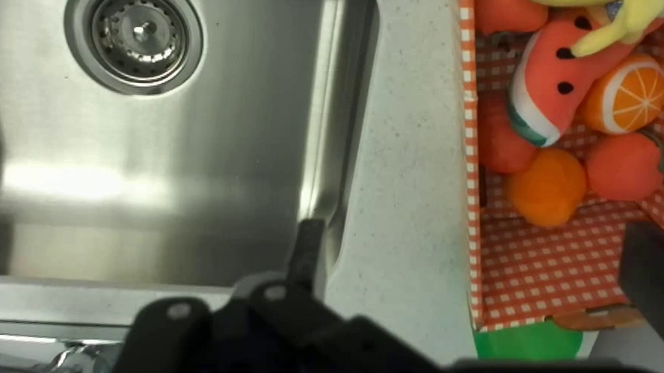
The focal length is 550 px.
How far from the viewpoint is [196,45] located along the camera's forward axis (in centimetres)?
51.5

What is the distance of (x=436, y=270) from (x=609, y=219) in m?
0.142

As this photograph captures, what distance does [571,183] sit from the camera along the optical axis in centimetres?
36.0

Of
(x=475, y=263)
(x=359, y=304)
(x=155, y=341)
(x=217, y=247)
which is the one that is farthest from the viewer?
(x=217, y=247)

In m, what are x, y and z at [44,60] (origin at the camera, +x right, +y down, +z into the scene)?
(-0.259, -0.115, 0.511)

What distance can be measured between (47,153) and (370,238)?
333 mm

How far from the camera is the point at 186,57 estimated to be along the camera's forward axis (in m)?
0.522

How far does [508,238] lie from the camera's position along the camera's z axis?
0.402 meters

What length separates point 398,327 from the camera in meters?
0.490

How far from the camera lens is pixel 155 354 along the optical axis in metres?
0.099

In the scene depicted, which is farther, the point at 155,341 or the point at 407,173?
the point at 407,173

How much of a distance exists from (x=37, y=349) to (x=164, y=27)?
0.974 ft

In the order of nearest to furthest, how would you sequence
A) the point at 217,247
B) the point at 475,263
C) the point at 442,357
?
1. the point at 475,263
2. the point at 442,357
3. the point at 217,247

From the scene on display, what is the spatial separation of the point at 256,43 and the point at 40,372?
1.091ft

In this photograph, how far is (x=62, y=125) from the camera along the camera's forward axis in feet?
1.770

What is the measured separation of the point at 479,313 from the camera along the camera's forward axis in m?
0.361

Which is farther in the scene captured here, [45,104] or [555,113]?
[45,104]

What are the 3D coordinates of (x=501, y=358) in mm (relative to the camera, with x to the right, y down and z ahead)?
(145, 147, 466)

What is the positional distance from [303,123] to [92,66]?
20.1cm

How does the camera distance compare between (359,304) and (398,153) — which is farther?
(359,304)

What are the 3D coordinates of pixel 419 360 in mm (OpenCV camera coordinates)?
(14, 28, 89)

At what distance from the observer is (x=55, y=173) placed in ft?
1.831

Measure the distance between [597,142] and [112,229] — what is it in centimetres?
45.3
